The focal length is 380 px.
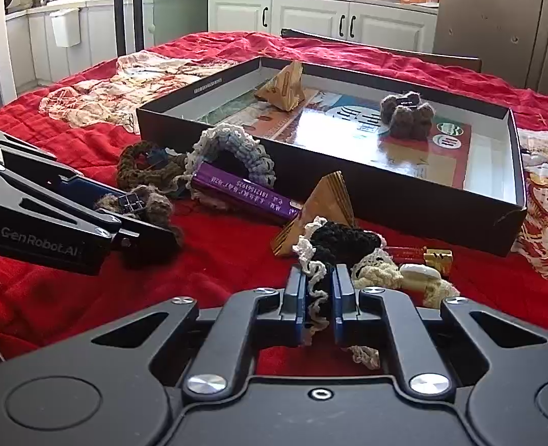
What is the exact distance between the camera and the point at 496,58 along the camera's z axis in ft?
3.779

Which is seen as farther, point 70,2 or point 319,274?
point 70,2

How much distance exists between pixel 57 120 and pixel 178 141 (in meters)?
0.223

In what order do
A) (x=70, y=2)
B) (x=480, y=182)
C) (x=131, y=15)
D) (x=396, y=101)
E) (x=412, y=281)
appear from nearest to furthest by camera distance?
1. (x=412, y=281)
2. (x=480, y=182)
3. (x=396, y=101)
4. (x=131, y=15)
5. (x=70, y=2)

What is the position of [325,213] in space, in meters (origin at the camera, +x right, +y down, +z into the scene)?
(0.029, -0.005, 0.217)

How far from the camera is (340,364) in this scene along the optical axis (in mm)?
163

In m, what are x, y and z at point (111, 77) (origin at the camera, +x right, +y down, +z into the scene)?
(-0.265, -0.220, 0.534)

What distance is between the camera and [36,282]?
0.667ft

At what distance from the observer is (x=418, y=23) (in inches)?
60.28

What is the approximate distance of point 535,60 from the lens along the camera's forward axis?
3.518 feet

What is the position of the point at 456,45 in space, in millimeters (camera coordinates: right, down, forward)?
(688, -671, 1212)

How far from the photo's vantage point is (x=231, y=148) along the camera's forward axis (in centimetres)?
26.2

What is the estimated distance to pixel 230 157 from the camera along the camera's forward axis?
269mm

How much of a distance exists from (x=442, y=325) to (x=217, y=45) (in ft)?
2.344

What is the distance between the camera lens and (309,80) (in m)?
0.447

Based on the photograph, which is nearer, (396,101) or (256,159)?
(256,159)

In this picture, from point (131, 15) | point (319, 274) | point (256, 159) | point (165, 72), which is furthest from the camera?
point (131, 15)

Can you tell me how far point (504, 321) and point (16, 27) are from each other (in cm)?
405.7

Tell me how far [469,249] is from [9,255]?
25.3 centimetres

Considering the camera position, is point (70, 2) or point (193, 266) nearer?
point (193, 266)

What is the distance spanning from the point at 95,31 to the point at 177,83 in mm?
2502

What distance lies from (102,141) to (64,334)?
23.1 cm

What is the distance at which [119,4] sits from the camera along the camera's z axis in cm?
161.3
